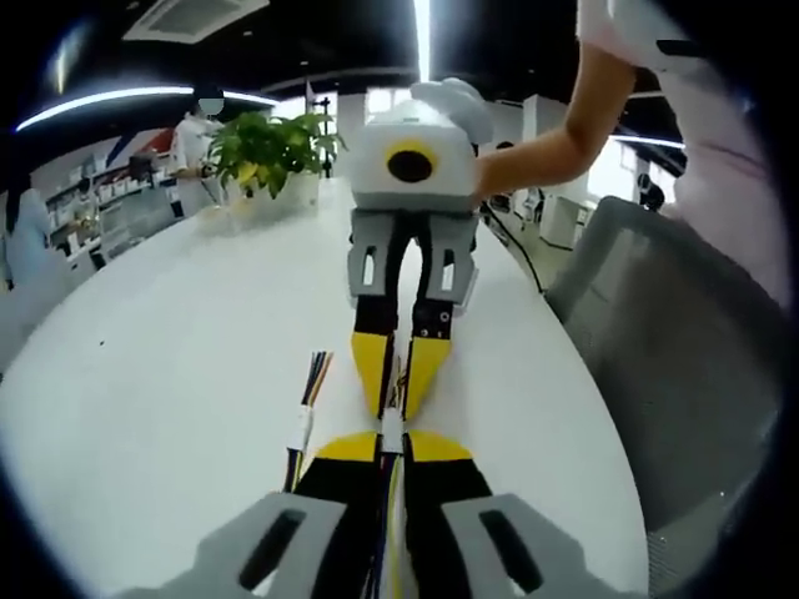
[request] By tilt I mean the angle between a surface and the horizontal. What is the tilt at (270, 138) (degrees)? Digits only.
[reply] 90
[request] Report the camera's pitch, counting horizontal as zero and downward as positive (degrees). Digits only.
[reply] 31
